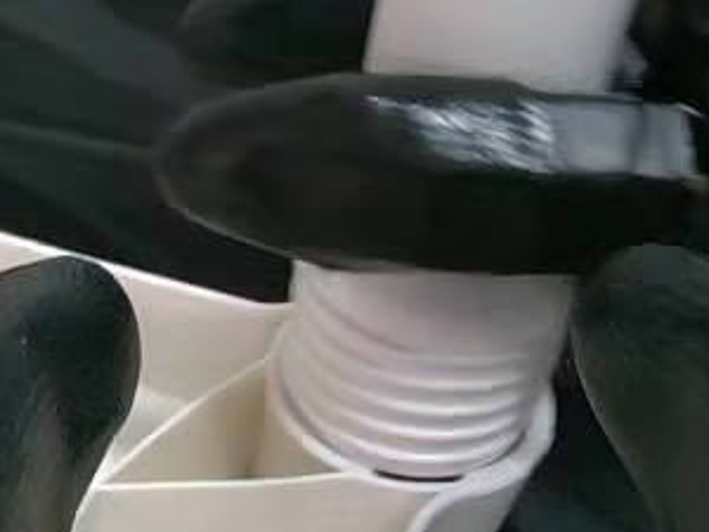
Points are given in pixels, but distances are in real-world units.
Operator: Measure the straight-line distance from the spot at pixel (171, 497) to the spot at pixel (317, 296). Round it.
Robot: 4 cm
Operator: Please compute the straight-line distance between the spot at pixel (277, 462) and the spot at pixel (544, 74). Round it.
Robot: 9 cm
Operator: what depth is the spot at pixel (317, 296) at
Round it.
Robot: 16 cm
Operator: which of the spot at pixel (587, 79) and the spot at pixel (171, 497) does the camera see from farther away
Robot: the spot at pixel (171, 497)
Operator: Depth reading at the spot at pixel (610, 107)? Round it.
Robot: 12 cm
